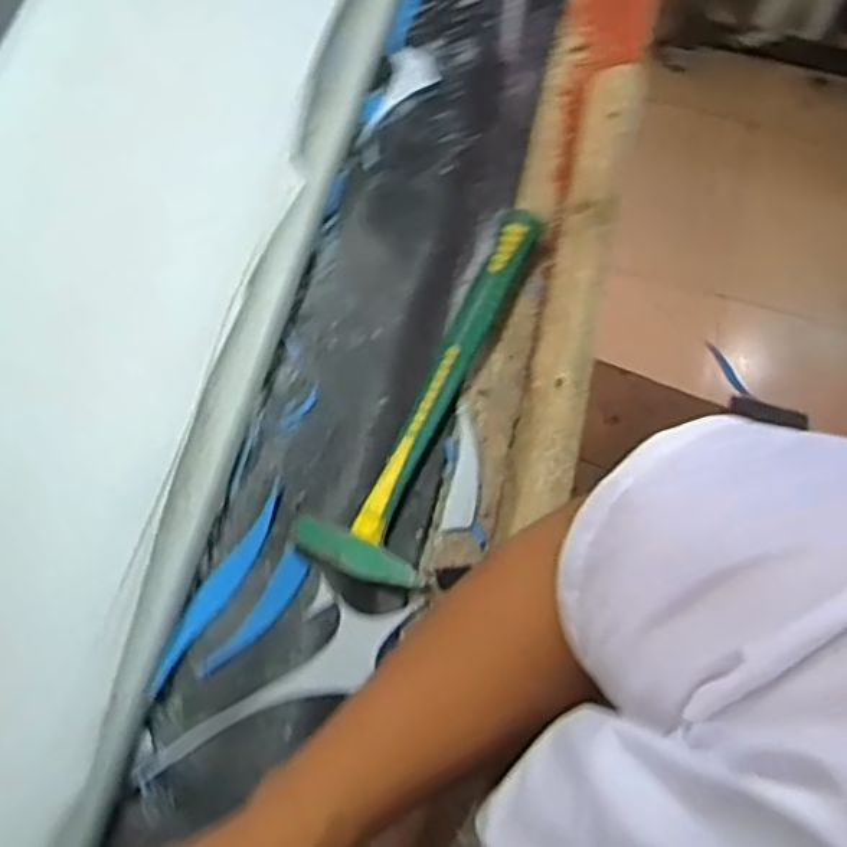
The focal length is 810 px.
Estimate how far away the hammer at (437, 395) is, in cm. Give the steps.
Opposite edges: (513, 210), (391, 587)
True span parallel to the image plane ≈ 28.5 cm
Span in pixels = √((513 − 391)² + (587 − 210)²) = 396 px
Distance = focal length × true span ÷ span in pixels = 810 × 28.5 ÷ 396 = 58.3 cm
